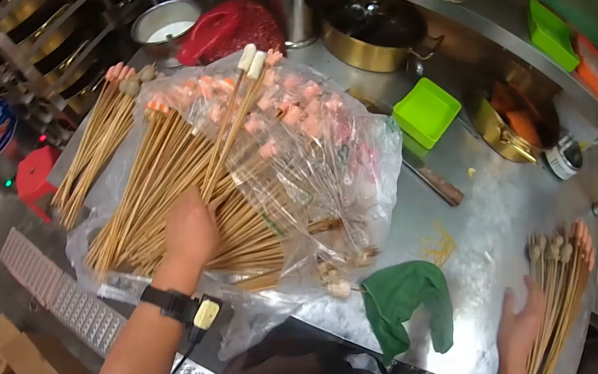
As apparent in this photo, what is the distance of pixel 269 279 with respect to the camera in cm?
50.2

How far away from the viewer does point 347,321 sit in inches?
20.64

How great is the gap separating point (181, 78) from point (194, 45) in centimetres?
22.1

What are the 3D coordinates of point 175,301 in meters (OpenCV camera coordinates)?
(-0.146, 0.139, 0.341)

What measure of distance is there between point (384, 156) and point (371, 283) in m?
0.217

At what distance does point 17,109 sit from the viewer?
108.1cm

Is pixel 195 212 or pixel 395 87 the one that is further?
pixel 395 87

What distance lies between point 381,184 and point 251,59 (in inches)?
11.83

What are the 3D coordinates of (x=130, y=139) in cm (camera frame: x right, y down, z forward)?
(-33.6, -10.1, 56.7)

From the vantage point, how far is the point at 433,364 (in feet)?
1.632

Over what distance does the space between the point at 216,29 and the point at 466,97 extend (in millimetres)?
670

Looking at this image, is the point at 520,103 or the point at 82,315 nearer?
the point at 520,103

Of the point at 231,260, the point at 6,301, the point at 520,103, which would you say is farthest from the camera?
the point at 6,301

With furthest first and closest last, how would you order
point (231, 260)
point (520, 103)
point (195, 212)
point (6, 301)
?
point (6, 301)
point (520, 103)
point (231, 260)
point (195, 212)

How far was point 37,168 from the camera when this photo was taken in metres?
1.166

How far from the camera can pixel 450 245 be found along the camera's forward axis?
57.6cm

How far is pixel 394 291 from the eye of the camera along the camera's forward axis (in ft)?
1.663

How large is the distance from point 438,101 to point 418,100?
58 millimetres

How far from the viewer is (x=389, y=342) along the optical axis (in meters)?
0.499

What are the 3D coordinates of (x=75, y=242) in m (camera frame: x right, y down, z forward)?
(-0.462, 0.114, 0.531)

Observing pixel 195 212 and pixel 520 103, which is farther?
pixel 520 103

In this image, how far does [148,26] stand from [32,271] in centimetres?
151.6

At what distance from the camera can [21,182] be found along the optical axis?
1138mm
